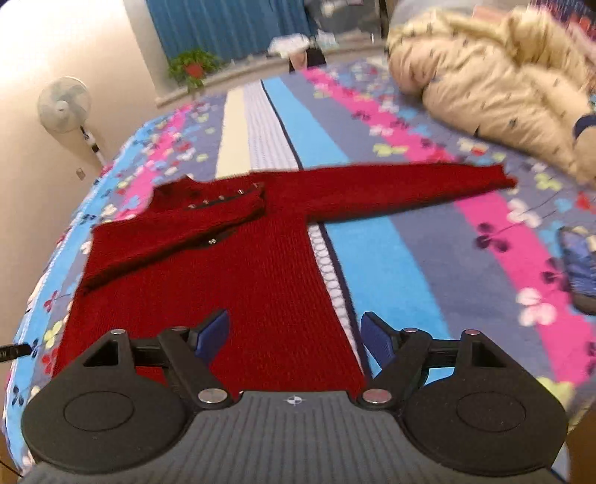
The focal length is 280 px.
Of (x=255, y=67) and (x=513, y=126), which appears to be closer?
(x=513, y=126)

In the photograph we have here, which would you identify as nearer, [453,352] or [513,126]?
[453,352]

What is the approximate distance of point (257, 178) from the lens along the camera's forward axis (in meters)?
0.527

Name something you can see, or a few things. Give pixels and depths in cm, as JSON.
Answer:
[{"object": "beige jacket", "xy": [495, 74], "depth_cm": 42.6}]

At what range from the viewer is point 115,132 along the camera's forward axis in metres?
1.694

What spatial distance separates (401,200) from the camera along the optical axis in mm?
417

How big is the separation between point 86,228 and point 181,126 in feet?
2.145

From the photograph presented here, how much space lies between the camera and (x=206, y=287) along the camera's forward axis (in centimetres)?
38.2

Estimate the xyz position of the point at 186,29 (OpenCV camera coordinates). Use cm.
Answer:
(-95.9, -195.6, 175.9)

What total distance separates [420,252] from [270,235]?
22.2 centimetres

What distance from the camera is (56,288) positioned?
1.614 feet

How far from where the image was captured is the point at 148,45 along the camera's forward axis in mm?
1509

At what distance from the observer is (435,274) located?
12.95 inches

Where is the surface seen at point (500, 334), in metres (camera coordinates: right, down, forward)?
(0.242, 0.099, 0.251)

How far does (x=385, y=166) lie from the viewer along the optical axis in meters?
0.491

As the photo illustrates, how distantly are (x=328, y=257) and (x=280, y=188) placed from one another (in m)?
0.186

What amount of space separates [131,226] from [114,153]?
1843mm

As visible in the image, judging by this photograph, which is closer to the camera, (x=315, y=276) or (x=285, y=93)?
(x=315, y=276)
